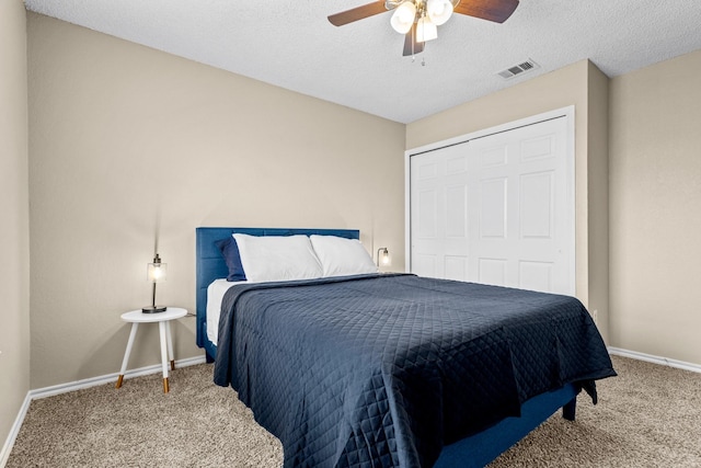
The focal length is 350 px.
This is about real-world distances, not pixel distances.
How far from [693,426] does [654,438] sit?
0.34 metres

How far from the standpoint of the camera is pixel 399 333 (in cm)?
126

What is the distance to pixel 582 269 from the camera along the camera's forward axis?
9.72 feet

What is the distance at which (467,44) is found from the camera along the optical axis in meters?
2.71

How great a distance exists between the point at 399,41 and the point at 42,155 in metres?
2.61

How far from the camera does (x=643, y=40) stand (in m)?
2.66

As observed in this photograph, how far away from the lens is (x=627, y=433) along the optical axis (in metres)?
1.82

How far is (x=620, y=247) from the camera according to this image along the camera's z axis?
126 inches

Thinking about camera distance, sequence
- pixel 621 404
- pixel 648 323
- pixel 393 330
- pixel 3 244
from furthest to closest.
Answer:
1. pixel 648 323
2. pixel 621 404
3. pixel 3 244
4. pixel 393 330

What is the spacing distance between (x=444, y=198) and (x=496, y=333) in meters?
2.92

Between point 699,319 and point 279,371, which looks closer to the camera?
point 279,371

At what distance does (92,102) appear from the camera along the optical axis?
2475 mm

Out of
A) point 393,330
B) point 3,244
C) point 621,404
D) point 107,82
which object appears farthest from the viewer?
point 107,82

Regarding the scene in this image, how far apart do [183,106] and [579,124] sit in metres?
3.34

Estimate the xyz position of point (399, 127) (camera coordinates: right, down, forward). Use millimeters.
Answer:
(631, -1376, 4520)

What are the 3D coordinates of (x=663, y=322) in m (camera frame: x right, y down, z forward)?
(2.65, 0.75, 2.96)

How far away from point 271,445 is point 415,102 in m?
3.47

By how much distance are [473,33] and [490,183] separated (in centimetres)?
157

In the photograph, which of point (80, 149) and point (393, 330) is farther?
point (80, 149)

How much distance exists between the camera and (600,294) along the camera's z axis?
10.3 feet

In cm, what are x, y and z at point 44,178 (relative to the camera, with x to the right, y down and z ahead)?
(-201, -37, 229)

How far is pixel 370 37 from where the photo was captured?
2617 millimetres

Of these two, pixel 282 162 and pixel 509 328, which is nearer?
pixel 509 328
